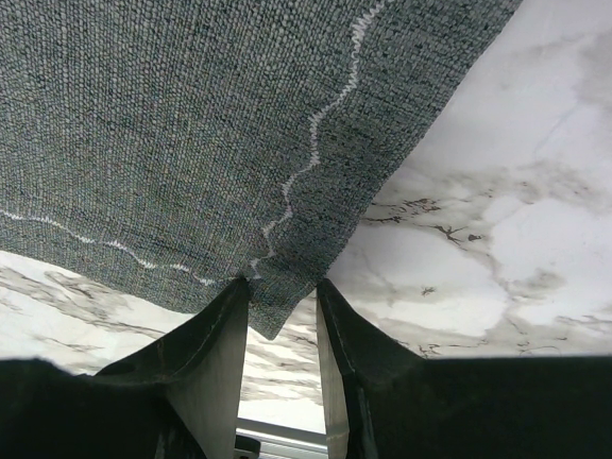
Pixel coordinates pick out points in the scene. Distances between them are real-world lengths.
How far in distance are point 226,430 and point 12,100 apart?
9.8 centimetres

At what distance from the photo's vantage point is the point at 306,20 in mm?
83

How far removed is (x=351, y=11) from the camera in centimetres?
8.1

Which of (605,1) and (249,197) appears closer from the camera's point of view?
(605,1)

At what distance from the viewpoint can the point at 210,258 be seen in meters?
0.14

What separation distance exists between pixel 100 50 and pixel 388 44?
0.205 ft

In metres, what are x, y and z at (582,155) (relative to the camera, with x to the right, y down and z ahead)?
(0.067, -0.018, 0.101)

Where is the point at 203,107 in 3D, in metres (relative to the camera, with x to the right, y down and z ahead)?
(-0.025, -0.029, 0.099)

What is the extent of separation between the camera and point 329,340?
0.297 feet

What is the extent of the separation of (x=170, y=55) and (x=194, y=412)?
73 mm

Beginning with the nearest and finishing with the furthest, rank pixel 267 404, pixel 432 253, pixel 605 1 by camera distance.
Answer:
1. pixel 605 1
2. pixel 432 253
3. pixel 267 404

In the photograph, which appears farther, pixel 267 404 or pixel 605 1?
pixel 267 404

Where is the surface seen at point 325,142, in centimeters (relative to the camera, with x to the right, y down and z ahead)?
(0.5, -2.1, 10.4)

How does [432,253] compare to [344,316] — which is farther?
[432,253]

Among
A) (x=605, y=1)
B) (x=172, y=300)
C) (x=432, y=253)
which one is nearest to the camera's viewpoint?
(x=605, y=1)

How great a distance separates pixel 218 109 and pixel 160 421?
0.07m

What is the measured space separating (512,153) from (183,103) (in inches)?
3.18

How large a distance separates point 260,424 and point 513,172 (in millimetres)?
237

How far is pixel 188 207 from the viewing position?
4.88 inches

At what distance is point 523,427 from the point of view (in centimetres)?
3.0

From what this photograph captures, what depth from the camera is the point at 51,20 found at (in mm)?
87

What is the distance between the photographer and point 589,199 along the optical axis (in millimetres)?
111

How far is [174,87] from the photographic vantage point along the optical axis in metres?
0.10
